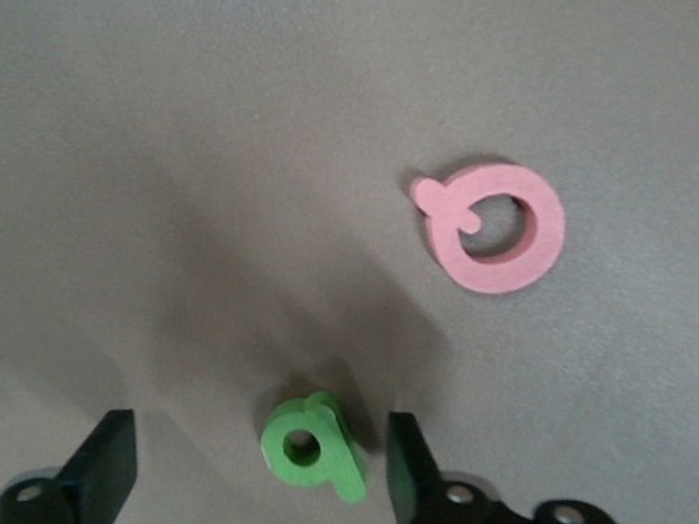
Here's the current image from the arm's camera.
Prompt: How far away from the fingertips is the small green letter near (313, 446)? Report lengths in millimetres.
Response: 18 mm

